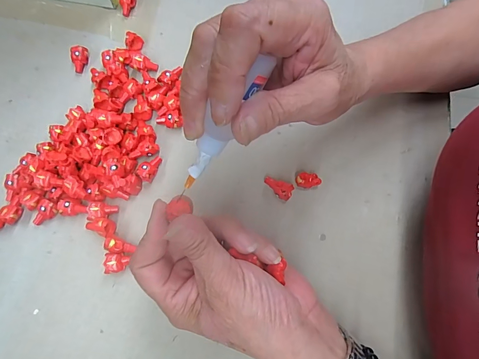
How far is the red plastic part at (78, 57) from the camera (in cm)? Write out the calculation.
Edges: (79, 45), (79, 74)
True size ≈ 3.0 cm
Apparent size = 74 - 45 = 29 px
Focal length ≈ 330 px
Depth = focal length × true size / apparent size = 330 × 3.0 / 29 = 34.1 cm
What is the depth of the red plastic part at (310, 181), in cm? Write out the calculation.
Edges: (295, 178), (321, 182)
True size ≈ 2.4 cm
Apparent size = √((321 - 295)² + (182 - 178)²) = 26 px
Depth = focal length × true size / apparent size = 330 × 2.4 / 26 = 30.5 cm
